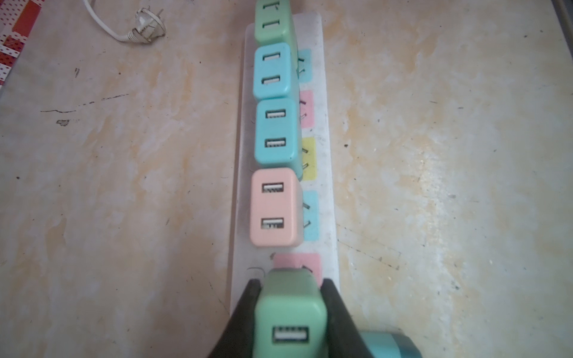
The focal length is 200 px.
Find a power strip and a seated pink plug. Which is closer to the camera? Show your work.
Power strip: pixel (322, 93), depth ≈ 17.5 cm
Seated pink plug: pixel (276, 207), depth ≈ 10.8 cm
Comparison: 10.8 < 17.5
Closer: seated pink plug
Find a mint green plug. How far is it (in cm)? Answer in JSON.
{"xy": [289, 309], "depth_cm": 7.0}
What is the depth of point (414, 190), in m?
0.168
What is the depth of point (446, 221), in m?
0.158
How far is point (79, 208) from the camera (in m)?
0.227
